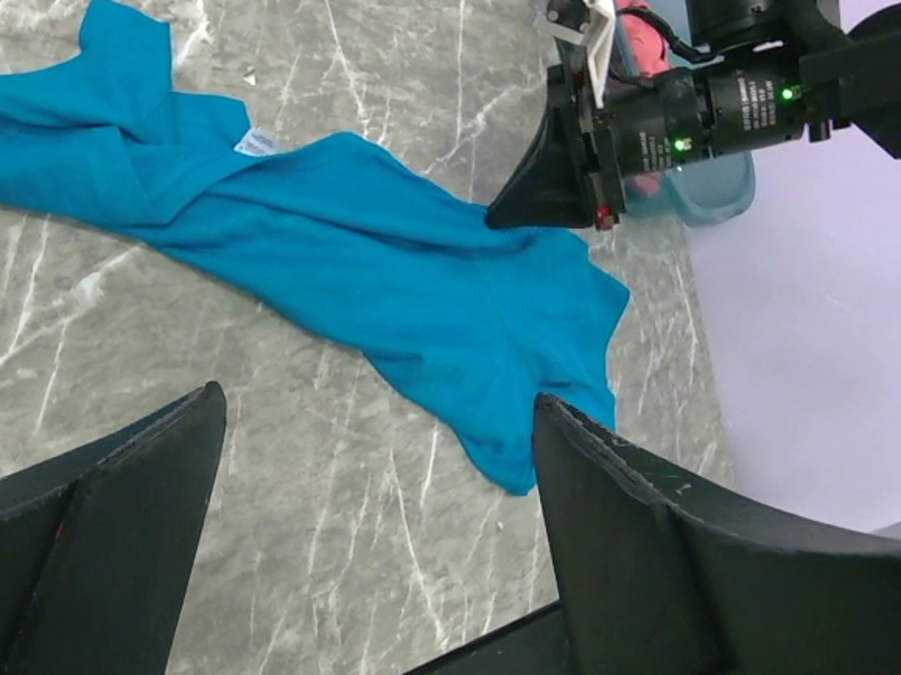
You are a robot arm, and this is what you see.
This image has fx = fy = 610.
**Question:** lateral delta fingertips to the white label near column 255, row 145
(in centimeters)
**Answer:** left by 9.5 cm

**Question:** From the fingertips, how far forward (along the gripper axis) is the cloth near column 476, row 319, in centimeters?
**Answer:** approx. 23.7 cm

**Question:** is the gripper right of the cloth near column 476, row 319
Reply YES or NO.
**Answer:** NO

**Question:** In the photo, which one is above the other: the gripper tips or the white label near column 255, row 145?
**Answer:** the white label near column 255, row 145

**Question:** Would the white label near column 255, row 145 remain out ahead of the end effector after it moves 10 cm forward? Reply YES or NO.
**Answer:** YES

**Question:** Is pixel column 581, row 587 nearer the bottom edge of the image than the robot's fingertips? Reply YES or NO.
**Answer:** YES

